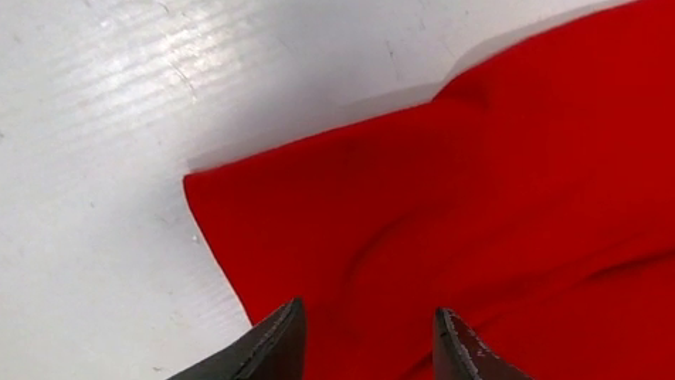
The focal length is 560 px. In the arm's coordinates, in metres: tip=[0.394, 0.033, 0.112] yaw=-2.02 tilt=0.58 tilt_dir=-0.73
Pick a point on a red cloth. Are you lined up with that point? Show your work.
Red cloth: pixel (617, 193)
Spot straight below the gripper: (340, 225)
Offset right in the image ≈ 0.129 m
Offset up in the image ≈ 0.010 m
Image right, in the arm's axes = (cos(yaw), sin(yaw)) = (cos(-2.02), sin(-2.02)) = (-0.434, -0.901)
Image up, in the arm's axes = (-sin(yaw), cos(yaw)) = (0.901, -0.434)
Move = offset right × image right + offset up × image up = 0.129 × (-0.434, -0.901) + 0.010 × (0.901, -0.434) = (-0.047, -0.121) m
Goal = tip + move = (0.394, 0.033) + (-0.047, -0.121) = (0.347, -0.088) m
Length of the move = √((-0.047)² + (-0.121)²) = 0.130 m
Lined up (within 0.02 m)? 0.130 ≥ 0.02, so no
